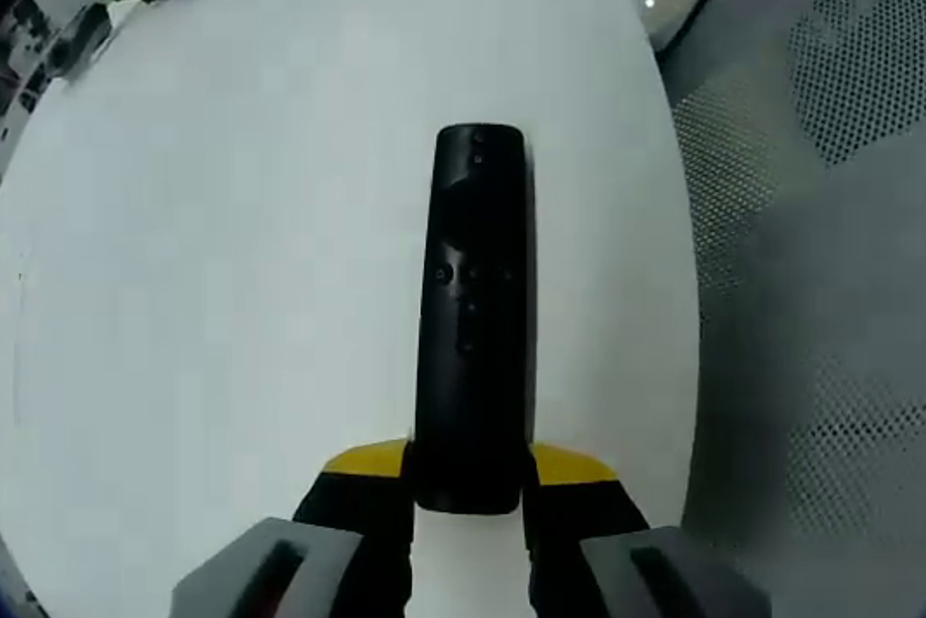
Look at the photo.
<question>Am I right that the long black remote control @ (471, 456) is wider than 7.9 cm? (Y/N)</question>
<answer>N</answer>
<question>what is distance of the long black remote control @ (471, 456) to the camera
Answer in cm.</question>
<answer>Roughly 10.0 cm from the viewpoint.</answer>
